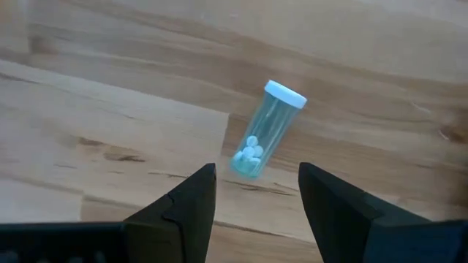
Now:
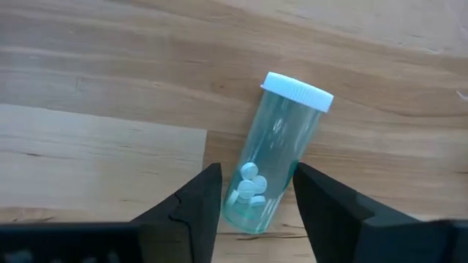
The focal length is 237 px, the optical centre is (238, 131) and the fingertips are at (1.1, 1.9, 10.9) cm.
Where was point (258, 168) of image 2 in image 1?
[257, 140]
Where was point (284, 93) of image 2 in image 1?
[276, 94]
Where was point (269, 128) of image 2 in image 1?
[265, 114]
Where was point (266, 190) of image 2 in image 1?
[261, 155]
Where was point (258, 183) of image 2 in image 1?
[257, 150]
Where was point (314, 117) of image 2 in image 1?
[292, 112]
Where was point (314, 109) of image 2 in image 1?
[292, 105]
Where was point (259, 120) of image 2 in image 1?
[260, 110]
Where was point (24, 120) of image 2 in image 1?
[128, 98]
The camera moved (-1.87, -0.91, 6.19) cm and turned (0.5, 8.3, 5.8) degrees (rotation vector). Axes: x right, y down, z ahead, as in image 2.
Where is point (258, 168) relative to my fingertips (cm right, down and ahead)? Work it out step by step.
Same point in image 1: (257, 140)
Lens distortion: small
Corrected for the turn = (257, 140) rotated by (-0.5, -8.3, -5.8) degrees = (224, 142)
Parallax in x = 224 - 258 = -34 px
Pixels from centre = 224 - 238 = -14 px
Depth = (focal length × move right - pixels from centre × move ahead) / parallax = (237 × (-1.87) - (-14) × 6.19) / (-34) = (-443.19 - (-86.66)) / (-34) = -356.53 / (-34) = 10.5 cm
Right of the camera = (x - centre x) × depth / focal length = (258 - 238) × 10.5 / 237 = 0.9 cm
Down from the camera = (y - centre y) × depth / focal length = (168 - 131) × 10.5 / 237 = 1.6 cm
From the fingertips = (right, down, depth) - fingertips = (0.9, 1.6, 10.5) - (1.1, 1.9, 10.9) = (-0.2, -0.3, -0.4) cm
If I closed now, would that point be between the fingertips? yes
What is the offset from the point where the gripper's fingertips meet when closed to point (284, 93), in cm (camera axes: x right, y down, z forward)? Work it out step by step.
Same point in image 1: (276, 94)
Lens distortion: small
Corrected for the turn = (276, 94) rotated by (-0.5, -8.3, -5.8) degrees = (238, 95)
Parallax in x = 238 - 284 = -46 px
Pixels from centre = 238 - 238 = 0 px
Depth = (focal length × move right - pixels from centre × move ahead) / parallax = (237 × (-1.87) - 0 × 6.19) / (-46) = (-443.19 - 0) / (-46) = -443.19 / (-46) = 9.6 cm
Right of the camera = (x - centre x) × depth / focal length = (284 - 238) × 9.6 / 237 = 1.9 cm
Down from the camera = (y - centre y) × depth / focal length = (93 - 131) × 9.6 / 237 = -1.5 cm
From the fingertips = (right, down, depth) - fingertips = (1.9, -1.5, 9.6) - (1.1, 1.9, 10.9) = (0.8, -3.4, -1.3) cm
If I closed now, would that point be between the fingertips? no
